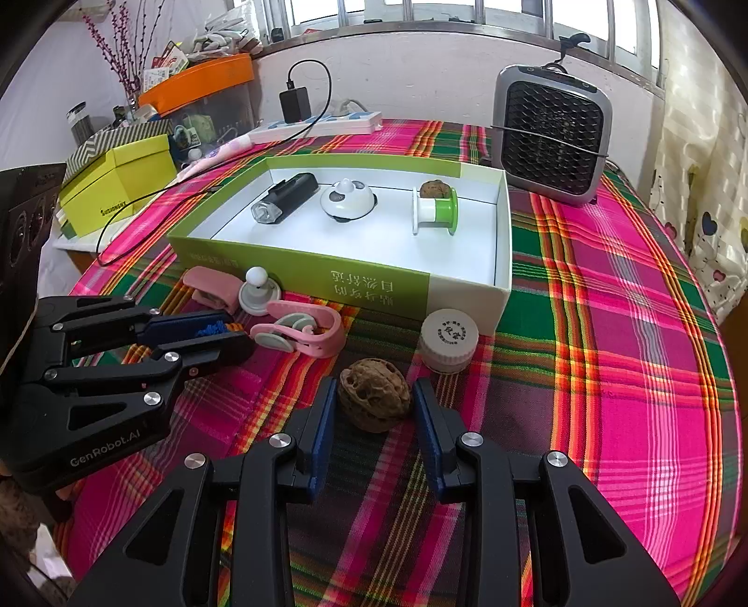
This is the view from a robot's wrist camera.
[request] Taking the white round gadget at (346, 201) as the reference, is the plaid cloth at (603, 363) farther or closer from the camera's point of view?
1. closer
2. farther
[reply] 1
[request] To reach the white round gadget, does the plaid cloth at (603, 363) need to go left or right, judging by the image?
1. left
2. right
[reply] 1
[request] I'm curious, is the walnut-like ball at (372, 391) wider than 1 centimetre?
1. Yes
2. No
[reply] 1
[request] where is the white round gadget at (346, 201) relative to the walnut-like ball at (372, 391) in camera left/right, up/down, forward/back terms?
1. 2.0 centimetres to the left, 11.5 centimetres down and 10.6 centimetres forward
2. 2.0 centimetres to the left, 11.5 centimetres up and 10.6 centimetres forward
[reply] 2
